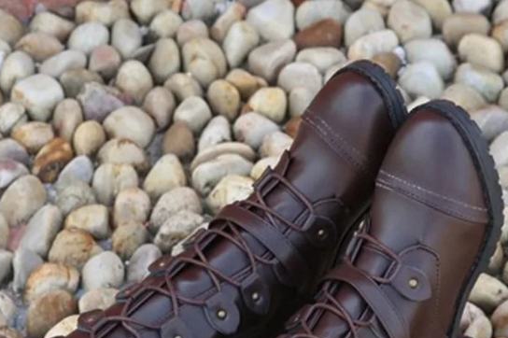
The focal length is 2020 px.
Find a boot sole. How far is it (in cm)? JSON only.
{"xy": [483, 260], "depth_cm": 149.3}
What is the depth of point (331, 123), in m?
1.542
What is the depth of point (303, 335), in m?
1.437
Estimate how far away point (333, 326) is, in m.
1.436
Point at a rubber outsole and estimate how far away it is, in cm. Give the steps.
Pixel: (382, 88)
Endpoints: (358, 60), (406, 118)
Size in pixels = √((406 − 358)² + (118 − 60)²) = 75 px
Real size ≈ 5.8 cm
Distance from the camera = focal length × real size / size in pixels = 2020 × 5.8 / 75 = 156.2 cm
